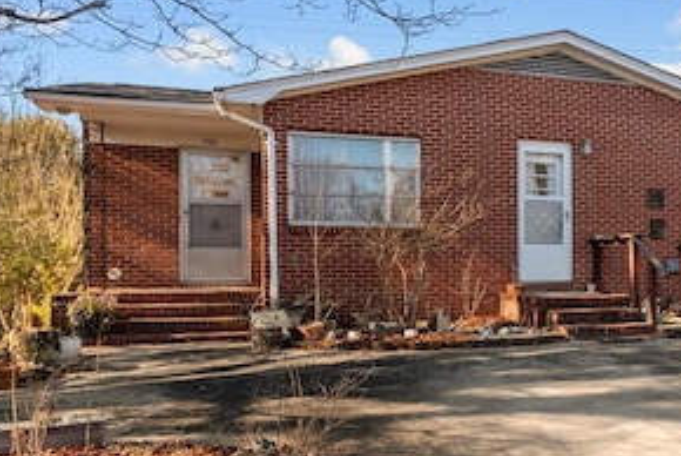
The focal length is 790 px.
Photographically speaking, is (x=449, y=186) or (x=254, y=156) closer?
(x=449, y=186)

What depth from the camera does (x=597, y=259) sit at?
11.3m

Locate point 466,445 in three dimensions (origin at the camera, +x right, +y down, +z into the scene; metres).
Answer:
(0.77, 1.34, 4.72)

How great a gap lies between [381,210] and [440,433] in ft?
19.1

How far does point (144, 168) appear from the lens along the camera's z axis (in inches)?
501

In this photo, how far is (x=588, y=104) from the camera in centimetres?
1170

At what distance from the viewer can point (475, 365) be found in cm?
772

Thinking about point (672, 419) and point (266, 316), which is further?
point (266, 316)

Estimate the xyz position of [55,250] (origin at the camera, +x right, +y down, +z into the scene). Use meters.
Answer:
(-3.32, 0.32, 10.32)

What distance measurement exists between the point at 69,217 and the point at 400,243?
18.5 feet

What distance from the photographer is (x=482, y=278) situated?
36.4 ft

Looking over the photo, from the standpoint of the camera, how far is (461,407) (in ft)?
19.0

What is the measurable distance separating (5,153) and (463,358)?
5836 millimetres

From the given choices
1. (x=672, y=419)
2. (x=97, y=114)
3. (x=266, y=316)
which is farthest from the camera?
(x=97, y=114)

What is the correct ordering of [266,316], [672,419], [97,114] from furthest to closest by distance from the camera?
[97,114]
[266,316]
[672,419]

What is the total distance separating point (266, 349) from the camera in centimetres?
924

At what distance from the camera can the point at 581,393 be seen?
6.08 meters

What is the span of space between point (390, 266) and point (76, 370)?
3.83 m

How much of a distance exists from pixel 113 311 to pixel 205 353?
1.70 m

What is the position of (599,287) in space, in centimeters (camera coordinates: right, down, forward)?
(386, 87, 1137)

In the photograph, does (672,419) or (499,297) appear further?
(499,297)

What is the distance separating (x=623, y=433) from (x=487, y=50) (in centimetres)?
739

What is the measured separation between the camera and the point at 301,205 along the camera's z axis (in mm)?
10767
